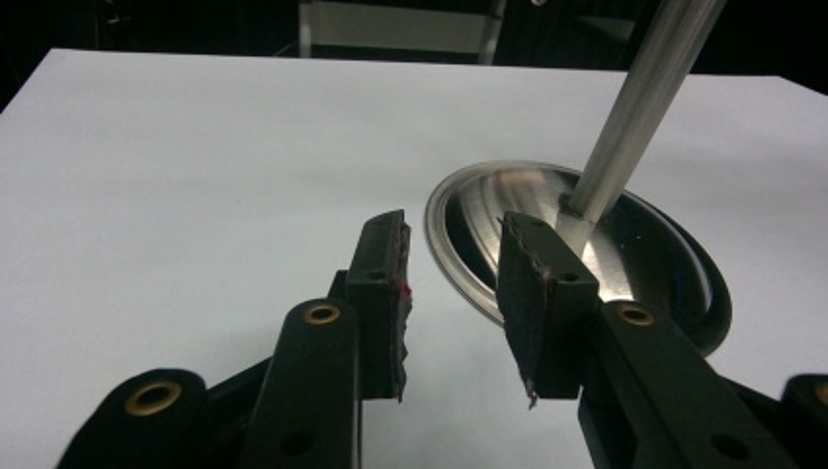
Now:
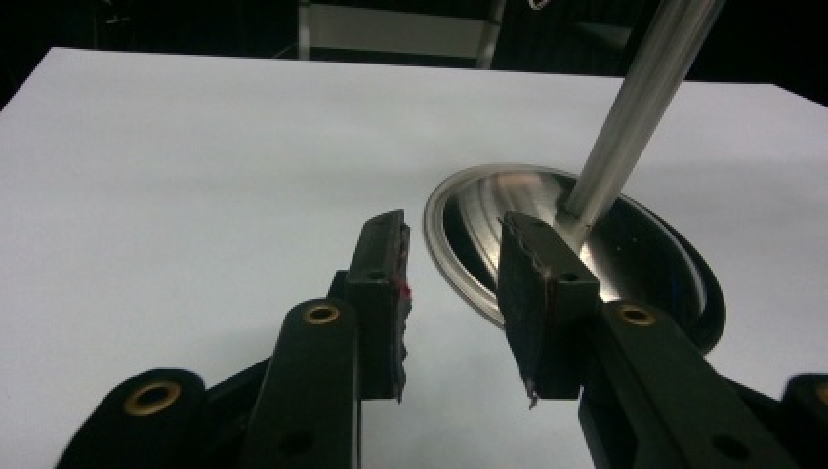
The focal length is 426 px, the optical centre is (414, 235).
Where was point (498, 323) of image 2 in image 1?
[499, 321]
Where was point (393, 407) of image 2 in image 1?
[394, 407]
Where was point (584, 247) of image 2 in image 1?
[588, 245]
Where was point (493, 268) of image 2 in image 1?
[494, 267]
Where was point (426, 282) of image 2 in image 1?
[427, 281]
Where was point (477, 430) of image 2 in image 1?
[479, 432]
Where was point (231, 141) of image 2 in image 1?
[231, 141]
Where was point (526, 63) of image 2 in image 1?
[528, 58]
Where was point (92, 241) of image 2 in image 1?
[92, 243]
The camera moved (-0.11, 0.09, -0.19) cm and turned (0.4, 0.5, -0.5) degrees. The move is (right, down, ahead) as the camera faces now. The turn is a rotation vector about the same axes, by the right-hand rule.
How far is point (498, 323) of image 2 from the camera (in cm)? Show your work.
Match in image 1: (499, 321)
Lens distortion: small
Without the rotation = (499, 321) rotated by (-0.4, -0.5, 0.5) degrees = (494, 325)
Disparity in x = 494 - 498 = -4 px, too small to triangulate
Depth ≈ 16.6 cm
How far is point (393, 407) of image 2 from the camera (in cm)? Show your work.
Match in image 1: (394, 407)
Lens distortion: small
Without the rotation = (394, 407) rotated by (-0.4, -0.5, 0.5) degrees = (389, 410)
Disparity in x = 389 - 393 = -4 px, too small to triangulate
Depth ≈ 13.5 cm
